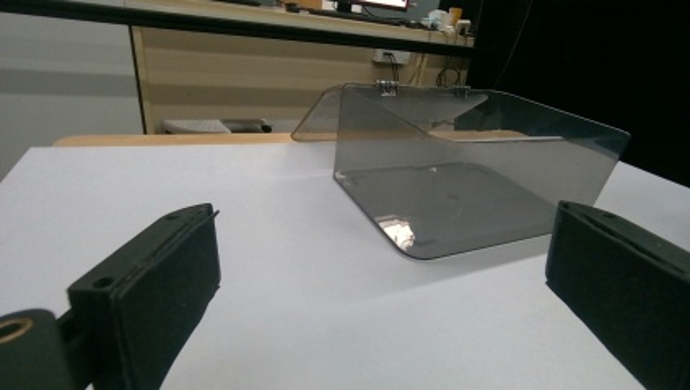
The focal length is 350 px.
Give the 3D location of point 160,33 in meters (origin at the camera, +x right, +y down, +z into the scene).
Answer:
(-0.622, -0.547, 1.185)

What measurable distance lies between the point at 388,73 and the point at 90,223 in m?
1.52

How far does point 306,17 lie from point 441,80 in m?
0.73

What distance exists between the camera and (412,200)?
0.822 feet

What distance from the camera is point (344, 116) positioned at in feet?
1.11

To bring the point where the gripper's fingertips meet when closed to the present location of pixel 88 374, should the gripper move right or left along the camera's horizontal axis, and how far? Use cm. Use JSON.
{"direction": "left", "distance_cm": 5.1}

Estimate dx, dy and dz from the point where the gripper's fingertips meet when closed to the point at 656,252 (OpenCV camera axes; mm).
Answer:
(49, 5, -46)

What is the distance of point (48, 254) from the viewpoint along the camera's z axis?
0.22m

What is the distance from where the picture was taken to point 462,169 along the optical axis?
0.24m

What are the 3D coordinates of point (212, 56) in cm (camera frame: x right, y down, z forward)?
(-48.2, -50.8, 128.5)

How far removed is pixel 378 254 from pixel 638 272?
0.21 m

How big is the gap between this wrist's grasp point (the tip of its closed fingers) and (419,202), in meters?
0.14

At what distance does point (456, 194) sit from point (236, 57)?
50.57 inches

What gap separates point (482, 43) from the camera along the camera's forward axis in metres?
1.49

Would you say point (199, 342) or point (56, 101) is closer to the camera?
point (199, 342)

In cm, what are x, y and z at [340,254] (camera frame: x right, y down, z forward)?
(-0.2, 4.5, 26.5)

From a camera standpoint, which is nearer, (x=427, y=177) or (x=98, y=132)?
(x=427, y=177)

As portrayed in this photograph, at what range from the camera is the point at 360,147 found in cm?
31.5

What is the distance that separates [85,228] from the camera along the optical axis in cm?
25.2

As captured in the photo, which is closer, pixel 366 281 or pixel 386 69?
pixel 366 281

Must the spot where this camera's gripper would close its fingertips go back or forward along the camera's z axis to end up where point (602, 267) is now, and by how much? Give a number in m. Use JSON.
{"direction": "back", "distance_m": 0.036}

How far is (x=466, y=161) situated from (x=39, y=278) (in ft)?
0.89

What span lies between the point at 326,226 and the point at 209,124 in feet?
4.12

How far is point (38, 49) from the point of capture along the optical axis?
1062 mm

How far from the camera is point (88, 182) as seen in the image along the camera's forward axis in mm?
308

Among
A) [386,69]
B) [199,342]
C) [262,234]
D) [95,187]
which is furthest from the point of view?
[386,69]

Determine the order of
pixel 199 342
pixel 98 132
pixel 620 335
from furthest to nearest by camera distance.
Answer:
1. pixel 98 132
2. pixel 199 342
3. pixel 620 335
